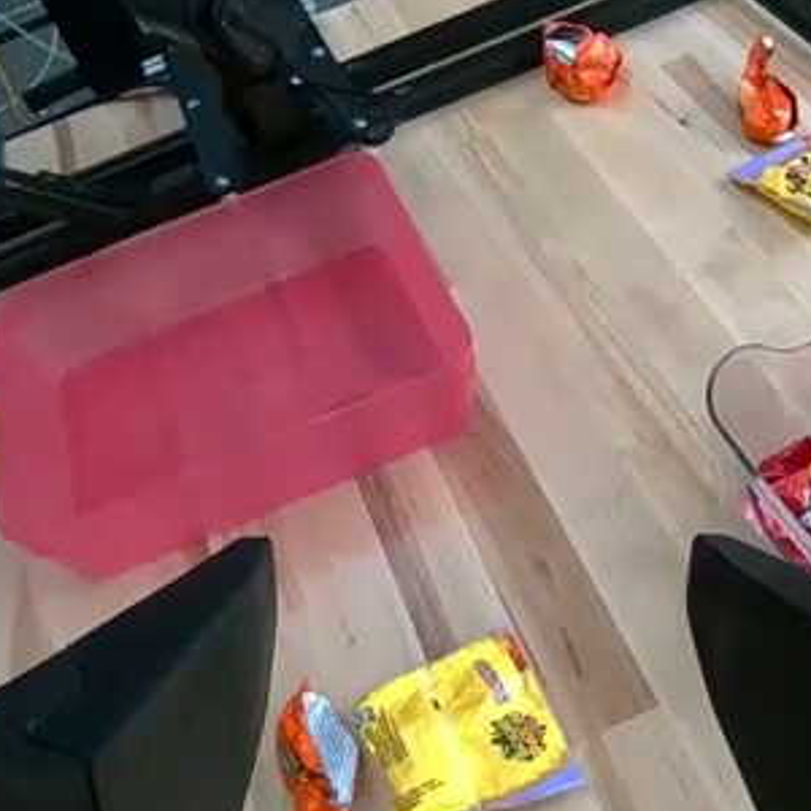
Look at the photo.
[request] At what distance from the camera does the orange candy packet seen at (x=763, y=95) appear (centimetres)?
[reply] 55.7 cm, roughly.
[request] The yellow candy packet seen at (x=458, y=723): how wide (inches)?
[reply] 3.0 in wide.
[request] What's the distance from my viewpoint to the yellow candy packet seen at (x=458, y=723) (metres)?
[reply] I'd estimate 0.386 m.
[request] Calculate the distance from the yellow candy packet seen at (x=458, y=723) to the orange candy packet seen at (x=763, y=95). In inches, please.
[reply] Around 17.0 in, point to point.
